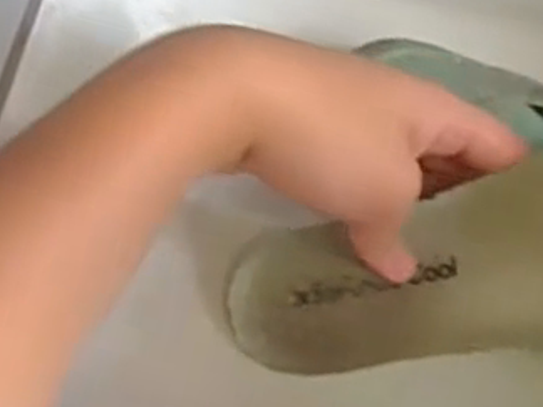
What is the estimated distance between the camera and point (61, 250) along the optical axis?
31.1 cm

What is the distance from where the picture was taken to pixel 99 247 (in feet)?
1.05

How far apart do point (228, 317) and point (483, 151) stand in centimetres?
12.8

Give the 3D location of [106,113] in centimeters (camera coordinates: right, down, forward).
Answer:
(-5.0, -2.7, 32.6)

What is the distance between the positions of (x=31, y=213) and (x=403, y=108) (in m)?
0.14

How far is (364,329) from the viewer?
0.43 m

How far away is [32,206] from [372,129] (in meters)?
0.12

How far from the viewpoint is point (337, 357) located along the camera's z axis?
43.3cm

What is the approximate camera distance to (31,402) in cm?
31.0

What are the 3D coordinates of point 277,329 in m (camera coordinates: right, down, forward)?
(0.003, 0.054, 0.441)

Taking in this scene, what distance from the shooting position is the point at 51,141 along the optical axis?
31.7cm

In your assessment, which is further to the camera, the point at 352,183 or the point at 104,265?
the point at 352,183

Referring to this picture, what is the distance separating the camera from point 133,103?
1.080 ft

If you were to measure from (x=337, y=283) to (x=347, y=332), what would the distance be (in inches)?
0.83

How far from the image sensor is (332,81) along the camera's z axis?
363mm

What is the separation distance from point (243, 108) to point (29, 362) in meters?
0.10

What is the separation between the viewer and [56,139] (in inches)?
12.52

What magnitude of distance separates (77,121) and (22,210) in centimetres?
3.5

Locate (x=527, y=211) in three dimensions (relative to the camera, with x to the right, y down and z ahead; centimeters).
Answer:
(10.4, 0.3, 41.3)
